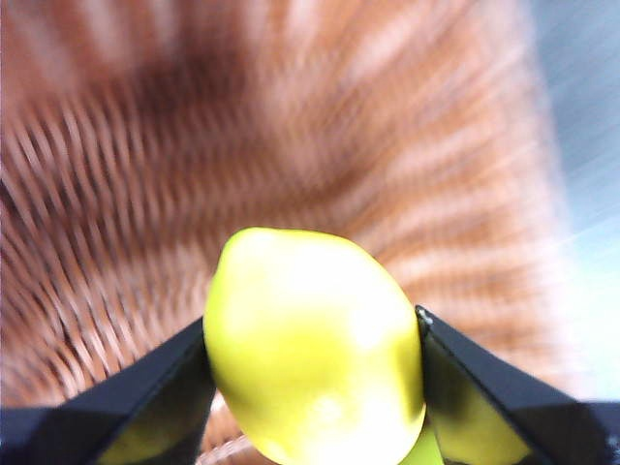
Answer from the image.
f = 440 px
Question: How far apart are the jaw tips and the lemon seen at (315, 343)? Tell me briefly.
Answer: The gap from the gripper tips to the lemon seen at (315, 343) is around 3.7 cm.

